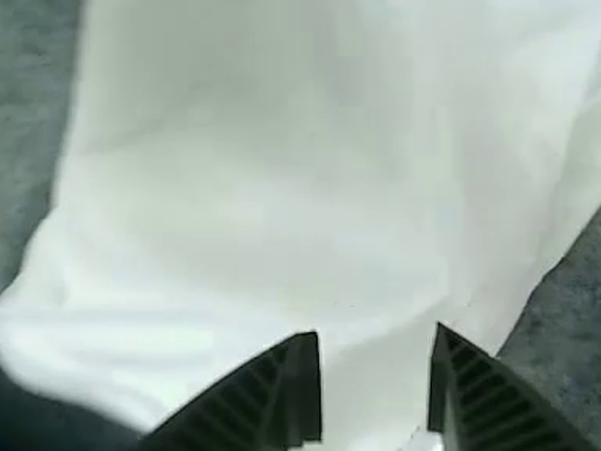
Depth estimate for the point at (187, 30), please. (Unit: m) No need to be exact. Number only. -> 0.19
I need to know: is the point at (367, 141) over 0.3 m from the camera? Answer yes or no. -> no
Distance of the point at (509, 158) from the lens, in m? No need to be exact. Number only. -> 0.18
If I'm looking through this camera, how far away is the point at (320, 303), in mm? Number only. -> 206
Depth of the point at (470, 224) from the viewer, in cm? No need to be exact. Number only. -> 19
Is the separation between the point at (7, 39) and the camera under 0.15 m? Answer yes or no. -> no
